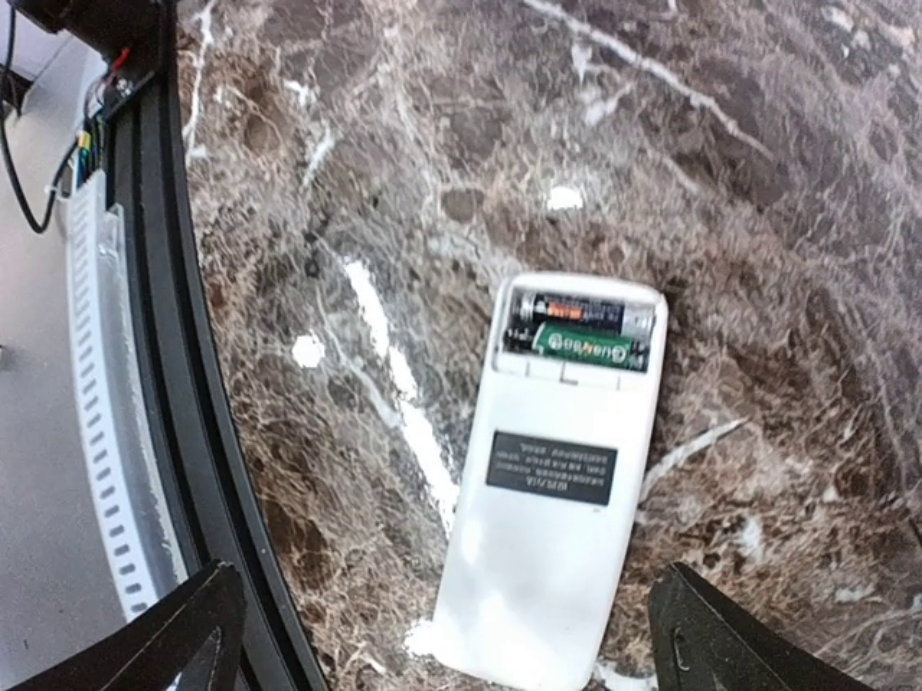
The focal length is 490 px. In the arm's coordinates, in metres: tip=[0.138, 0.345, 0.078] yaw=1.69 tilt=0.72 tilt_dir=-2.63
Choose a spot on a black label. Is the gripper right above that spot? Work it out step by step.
Black label: at (526, 464)
Going straight down, the gripper lands at: (501, 552)
Offset right in the image ≈ 0.008 m
Offset up in the image ≈ 0.027 m
Image right, in the arm's axes = (cos(yaw), sin(yaw)) = (cos(1.69), sin(1.69)) = (-0.119, 0.993)
Image up, in the arm's axes = (-sin(yaw), cos(yaw)) = (-0.993, -0.119)
Move = offset right × image right + offset up × image up = 0.008 × (-0.119, 0.993) + 0.027 × (-0.993, -0.119) = (-0.028, 0.005) m
Target = tip + move = (0.138, 0.345) + (-0.028, 0.005) = (0.110, 0.350) m
Distance to move = √((-0.028)² + 0.005²) = 0.028 m
Lined up (within 0.02 m)? 0.028 ≥ 0.02, so no
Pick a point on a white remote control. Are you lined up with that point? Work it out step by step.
White remote control: at (562, 431)
Going straight down, the gripper lands at: (501, 552)
Offset right in the image ≈ 0.019 m
Offset up in the image ≈ 0.037 m
Image right, in the arm's axes = (cos(yaw), sin(yaw)) = (cos(1.69), sin(1.69)) = (-0.119, 0.993)
Image up, in the arm's axes = (-sin(yaw), cos(yaw)) = (-0.993, -0.119)
Move = offset right × image right + offset up × image up = 0.019 × (-0.119, 0.993) + 0.037 × (-0.993, -0.119) = (-0.039, 0.014) m
Target = tip + move = (0.138, 0.345) + (-0.039, 0.014) = (0.099, 0.359) m
Distance to move = √((-0.039)² + 0.014²) = 0.041 m
Lined up (within 0.02 m)? 0.041 ≥ 0.02, so no
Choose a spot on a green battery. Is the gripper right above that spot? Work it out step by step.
Green battery: at (571, 344)
Going straight down, the gripper lands at: (501, 552)
Offset right in the image ≈ 0.022 m
Offset up in the image ≈ 0.063 m
Image right, in the arm's axes = (cos(yaw), sin(yaw)) = (cos(1.69), sin(1.69)) = (-0.119, 0.993)
Image up, in the arm's axes = (-sin(yaw), cos(yaw)) = (-0.993, -0.119)
Move = offset right × image right + offset up × image up = 0.022 × (-0.119, 0.993) + 0.063 × (-0.993, -0.119) = (-0.065, 0.014) m
Target = tip + move = (0.138, 0.345) + (-0.065, 0.014) = (0.073, 0.359) m
Distance to move = √((-0.065)² + 0.014²) = 0.066 m
Lined up (within 0.02 m)? 0.066 ≥ 0.02, so no
